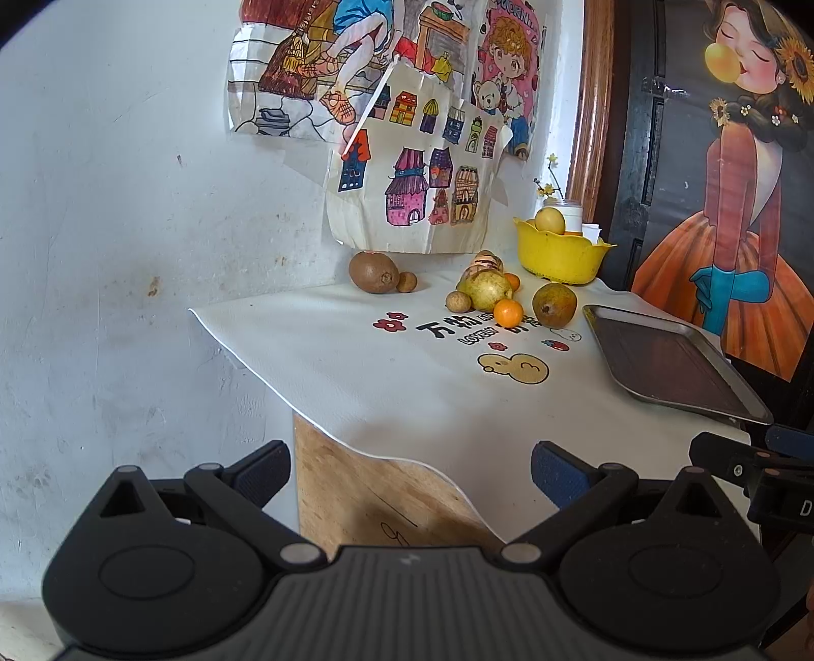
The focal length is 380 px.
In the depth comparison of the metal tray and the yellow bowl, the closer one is the metal tray.
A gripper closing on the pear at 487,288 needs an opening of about 4.6 cm.
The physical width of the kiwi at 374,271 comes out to 6.0 cm.
